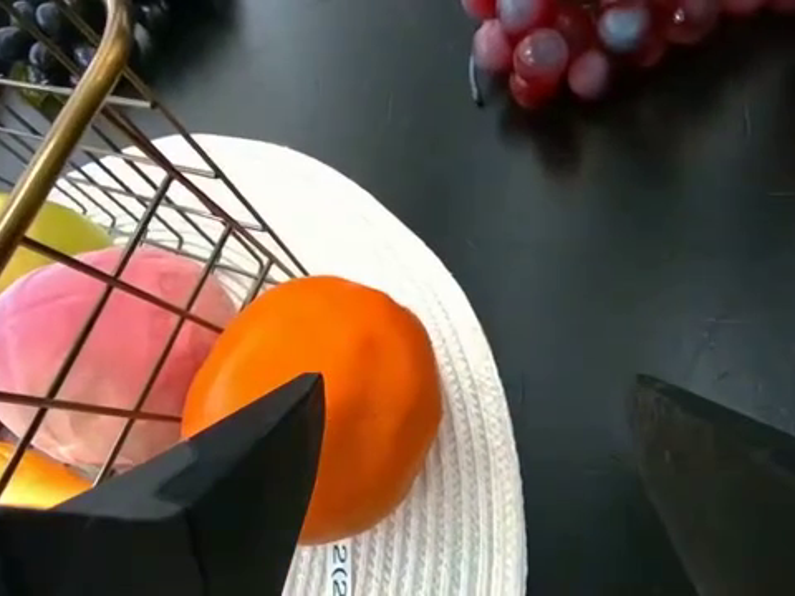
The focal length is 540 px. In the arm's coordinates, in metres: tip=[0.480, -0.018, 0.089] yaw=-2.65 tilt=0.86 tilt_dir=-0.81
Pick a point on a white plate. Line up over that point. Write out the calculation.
White plate: pixel (457, 413)
Spot straight below the gripper: (527, 460)
Error right in the image ~ -0.022 m
Error up in the image ~ 0.016 m
Image right, in the arm's axes = (cos(yaw), sin(yaw)) = (cos(-2.65), sin(-2.65)) = (-0.882, -0.472)
Image up, in the arm's axes = (-sin(yaw), cos(yaw)) = (0.472, -0.882)
Move = error right * image right + error up * image up = -0.022 * (-0.882, -0.472) + 0.016 * (0.472, -0.882) = (0.027, -0.004) m
Goal = tip + move = (0.480, -0.018) + (0.027, -0.004) = (0.507, -0.022) m
Distance to move = sqrt(0.027**2 + (-0.004)**2) = 0.027 m
Lined up before moving (within 0.02 m)? 0.027 >= 0.02, so no
